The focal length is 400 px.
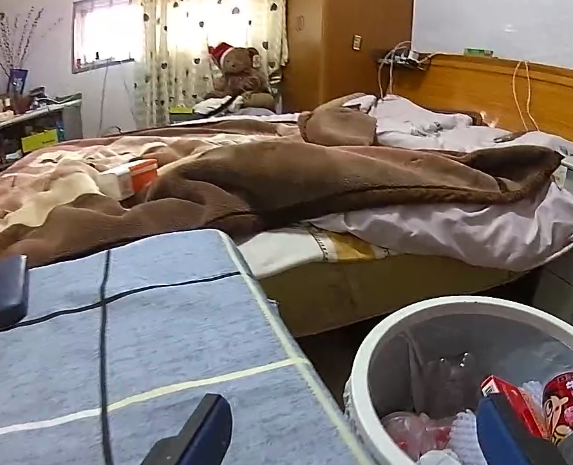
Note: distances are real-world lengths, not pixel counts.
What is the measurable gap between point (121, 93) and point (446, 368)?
271.9 cm

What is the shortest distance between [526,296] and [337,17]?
170.3 cm

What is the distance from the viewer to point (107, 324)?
13.88 inches

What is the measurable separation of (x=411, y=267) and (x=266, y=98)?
2083 mm

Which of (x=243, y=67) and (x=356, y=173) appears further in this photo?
(x=243, y=67)

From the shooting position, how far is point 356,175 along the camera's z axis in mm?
752

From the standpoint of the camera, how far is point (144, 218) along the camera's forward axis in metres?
0.692

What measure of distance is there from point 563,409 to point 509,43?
1.648 metres

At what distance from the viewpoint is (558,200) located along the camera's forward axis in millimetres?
744

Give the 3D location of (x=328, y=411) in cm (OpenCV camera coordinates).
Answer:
(2.6, 12.1, 24.9)

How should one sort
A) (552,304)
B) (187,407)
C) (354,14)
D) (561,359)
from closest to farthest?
(187,407) → (561,359) → (552,304) → (354,14)

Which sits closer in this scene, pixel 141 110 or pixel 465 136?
pixel 465 136

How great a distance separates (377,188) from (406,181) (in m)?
0.068

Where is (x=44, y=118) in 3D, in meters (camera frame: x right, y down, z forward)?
(-1.533, -0.767, 2.088)

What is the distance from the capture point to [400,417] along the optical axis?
0.285 meters

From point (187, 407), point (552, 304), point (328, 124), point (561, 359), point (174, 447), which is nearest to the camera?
point (174, 447)

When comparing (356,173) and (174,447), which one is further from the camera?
(356,173)

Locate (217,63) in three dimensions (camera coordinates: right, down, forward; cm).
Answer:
(-49.9, -116.4, 252.7)

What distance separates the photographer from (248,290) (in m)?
0.396

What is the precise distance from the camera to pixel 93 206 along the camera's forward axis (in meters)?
0.742

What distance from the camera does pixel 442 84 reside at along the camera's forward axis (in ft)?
5.549

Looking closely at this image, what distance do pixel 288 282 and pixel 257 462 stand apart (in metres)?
0.492

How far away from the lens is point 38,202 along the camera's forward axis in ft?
2.655
